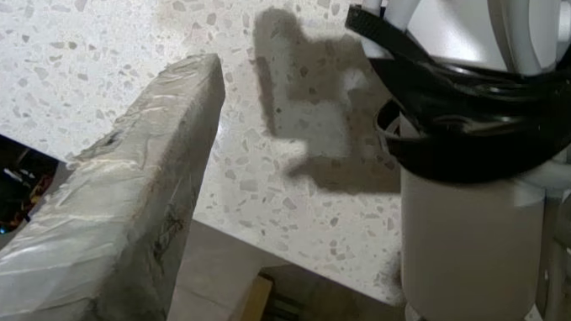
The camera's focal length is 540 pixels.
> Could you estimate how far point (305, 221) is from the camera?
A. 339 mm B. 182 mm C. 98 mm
B. 182 mm
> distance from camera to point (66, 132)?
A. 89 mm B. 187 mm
B. 187 mm
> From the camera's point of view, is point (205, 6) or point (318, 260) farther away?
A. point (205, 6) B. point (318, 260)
B. point (318, 260)
